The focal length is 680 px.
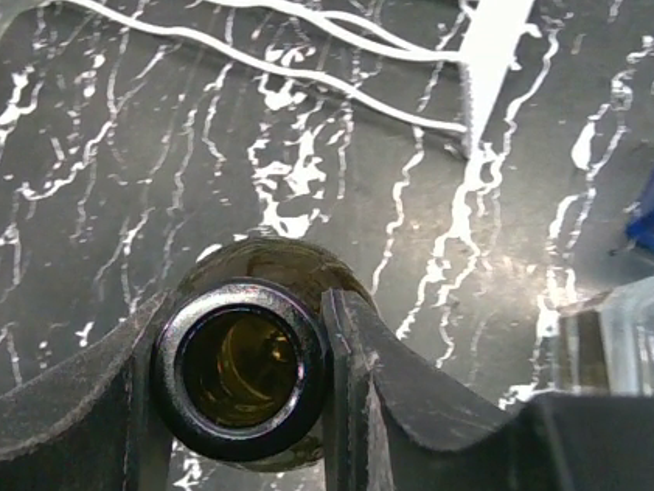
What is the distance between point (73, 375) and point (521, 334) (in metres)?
0.320

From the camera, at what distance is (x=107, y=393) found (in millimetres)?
86

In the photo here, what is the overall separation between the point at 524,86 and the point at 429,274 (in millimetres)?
122

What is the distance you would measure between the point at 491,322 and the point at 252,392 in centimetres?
27.7

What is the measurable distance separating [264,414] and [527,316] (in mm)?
284

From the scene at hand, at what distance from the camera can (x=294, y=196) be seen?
412mm

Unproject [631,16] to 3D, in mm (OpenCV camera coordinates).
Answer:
(173, -131, 387)

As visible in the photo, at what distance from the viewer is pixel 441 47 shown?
15.96 inches

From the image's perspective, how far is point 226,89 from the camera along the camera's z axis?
1.407 feet

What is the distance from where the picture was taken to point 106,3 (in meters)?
0.454

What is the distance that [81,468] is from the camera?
0.072 metres

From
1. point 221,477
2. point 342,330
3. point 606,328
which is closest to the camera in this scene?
point 342,330

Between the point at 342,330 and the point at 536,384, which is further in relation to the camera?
the point at 536,384

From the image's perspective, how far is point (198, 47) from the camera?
17.18 inches

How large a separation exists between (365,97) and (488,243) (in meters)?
0.111

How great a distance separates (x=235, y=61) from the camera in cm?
43.0

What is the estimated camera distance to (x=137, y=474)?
0.100 m

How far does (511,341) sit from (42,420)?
33.4cm

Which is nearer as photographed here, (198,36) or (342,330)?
(342,330)

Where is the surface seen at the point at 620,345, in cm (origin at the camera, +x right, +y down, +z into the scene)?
(9.0, 3.1, 21.2)

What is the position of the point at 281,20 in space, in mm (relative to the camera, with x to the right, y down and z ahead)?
(-29, -144, 427)

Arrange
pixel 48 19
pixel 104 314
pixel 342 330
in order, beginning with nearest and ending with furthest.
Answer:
pixel 342 330 < pixel 104 314 < pixel 48 19
